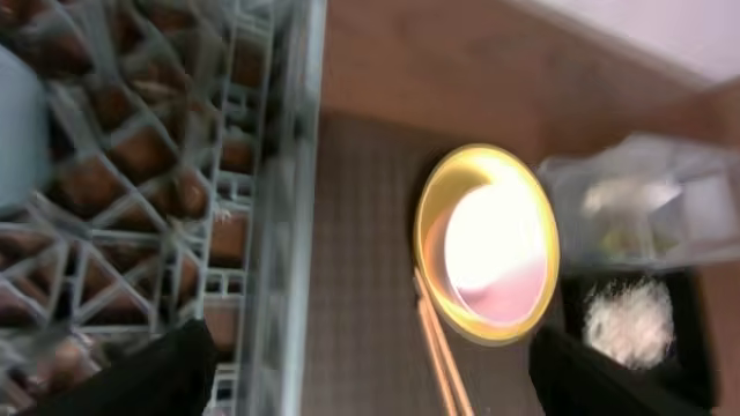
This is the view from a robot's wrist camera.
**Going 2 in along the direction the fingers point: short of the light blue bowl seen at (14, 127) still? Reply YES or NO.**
YES

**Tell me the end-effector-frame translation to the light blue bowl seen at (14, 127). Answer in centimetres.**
14.6 cm left, then 3.5 cm up, then 8.0 cm forward

